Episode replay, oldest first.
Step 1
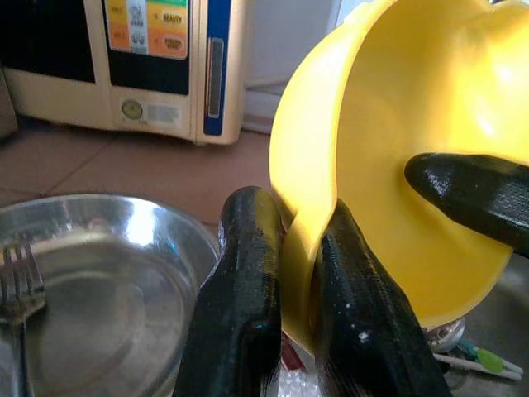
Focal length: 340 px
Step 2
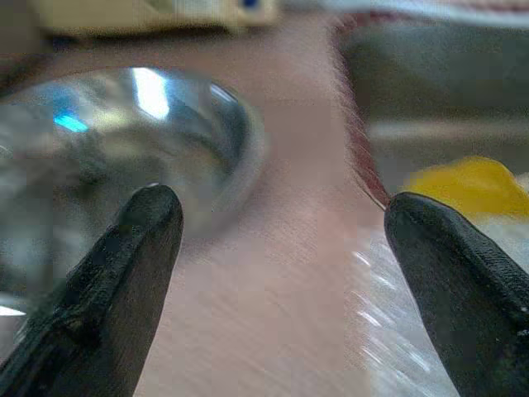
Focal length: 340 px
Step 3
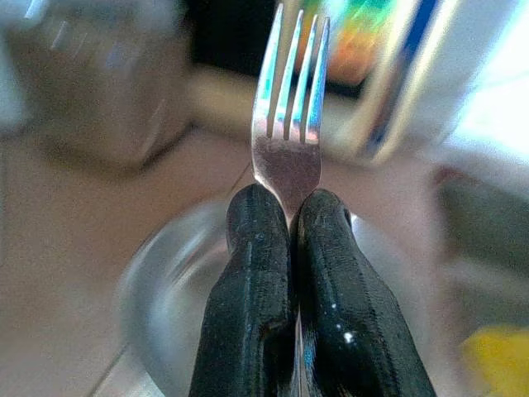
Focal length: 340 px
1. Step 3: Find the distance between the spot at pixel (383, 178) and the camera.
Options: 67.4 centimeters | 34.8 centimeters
34.8 centimeters
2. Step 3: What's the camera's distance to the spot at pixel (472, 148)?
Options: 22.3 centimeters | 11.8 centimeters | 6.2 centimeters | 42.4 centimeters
42.4 centimeters
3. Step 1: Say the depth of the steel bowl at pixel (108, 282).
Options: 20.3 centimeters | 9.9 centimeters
20.3 centimeters
